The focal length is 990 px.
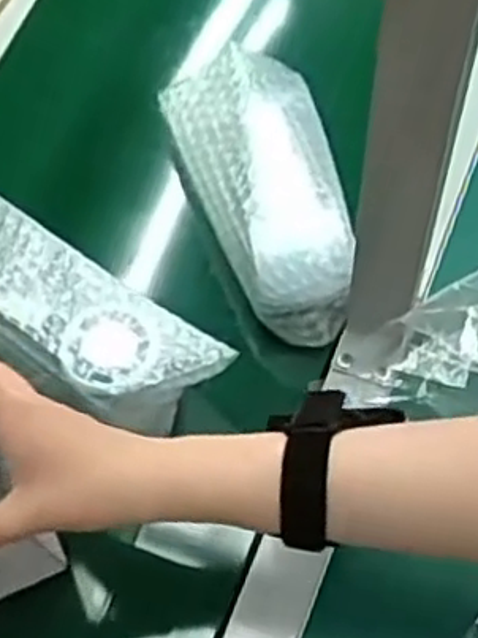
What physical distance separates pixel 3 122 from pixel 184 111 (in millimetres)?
540

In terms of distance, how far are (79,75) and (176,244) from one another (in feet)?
1.630

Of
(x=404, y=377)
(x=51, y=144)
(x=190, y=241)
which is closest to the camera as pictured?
(x=404, y=377)

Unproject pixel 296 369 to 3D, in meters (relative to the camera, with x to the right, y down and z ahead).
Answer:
(0.038, 0.034, 0.648)

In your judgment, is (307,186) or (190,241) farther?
(190,241)

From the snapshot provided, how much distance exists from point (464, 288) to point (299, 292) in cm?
10.9

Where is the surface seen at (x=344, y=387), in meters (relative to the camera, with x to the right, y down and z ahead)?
(0.066, 0.043, 0.619)

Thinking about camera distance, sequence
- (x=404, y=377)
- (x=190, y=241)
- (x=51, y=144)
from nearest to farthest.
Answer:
(x=404, y=377) → (x=190, y=241) → (x=51, y=144)

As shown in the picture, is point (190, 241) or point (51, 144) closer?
point (190, 241)

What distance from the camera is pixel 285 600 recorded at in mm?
575

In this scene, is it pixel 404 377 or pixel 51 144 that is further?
pixel 51 144

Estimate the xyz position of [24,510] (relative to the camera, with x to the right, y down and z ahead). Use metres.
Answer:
(-0.097, 0.087, 0.446)

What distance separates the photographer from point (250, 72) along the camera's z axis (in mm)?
681

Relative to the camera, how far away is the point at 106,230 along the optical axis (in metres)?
1.232

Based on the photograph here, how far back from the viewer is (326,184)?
0.634m

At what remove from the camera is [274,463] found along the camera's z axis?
0.448 m

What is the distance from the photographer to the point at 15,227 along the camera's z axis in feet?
2.034

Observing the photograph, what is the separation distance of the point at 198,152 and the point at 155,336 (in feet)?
0.503

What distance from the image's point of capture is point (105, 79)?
1.154 meters

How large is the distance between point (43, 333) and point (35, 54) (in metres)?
0.632

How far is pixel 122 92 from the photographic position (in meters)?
1.164

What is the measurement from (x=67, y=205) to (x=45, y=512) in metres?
0.795

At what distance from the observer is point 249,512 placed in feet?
1.485
